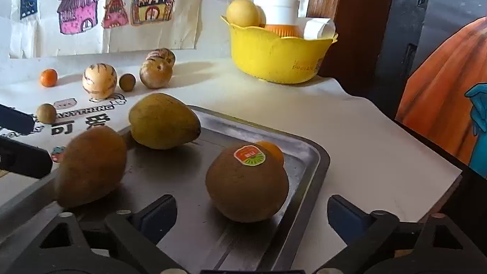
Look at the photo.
Question: What is the position of the kiwi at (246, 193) expressed in the camera frame? Axes: x forward, y right, z up. Answer in inches.
Answer: (6.6, -0.1, -1.5)

